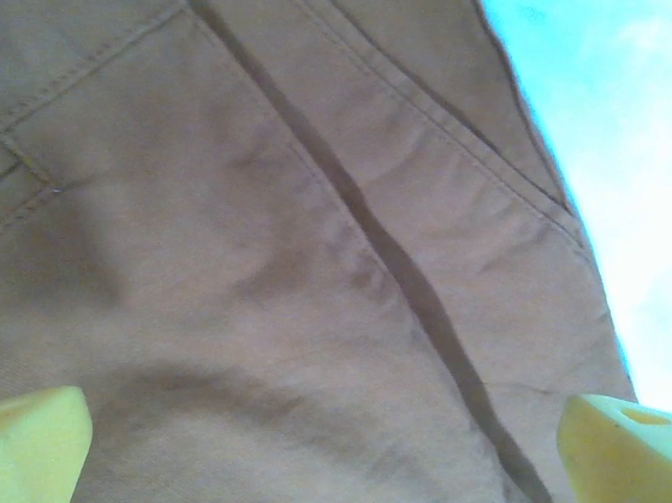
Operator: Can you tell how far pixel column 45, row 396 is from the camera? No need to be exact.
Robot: 84 mm
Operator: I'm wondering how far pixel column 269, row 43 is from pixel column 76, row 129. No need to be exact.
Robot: 54 mm
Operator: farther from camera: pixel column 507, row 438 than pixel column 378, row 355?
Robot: yes
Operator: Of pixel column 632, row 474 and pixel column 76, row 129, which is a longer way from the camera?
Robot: pixel column 76, row 129
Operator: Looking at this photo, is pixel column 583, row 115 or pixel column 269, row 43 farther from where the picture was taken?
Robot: pixel column 583, row 115
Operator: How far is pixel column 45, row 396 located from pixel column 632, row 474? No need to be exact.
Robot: 100 mm
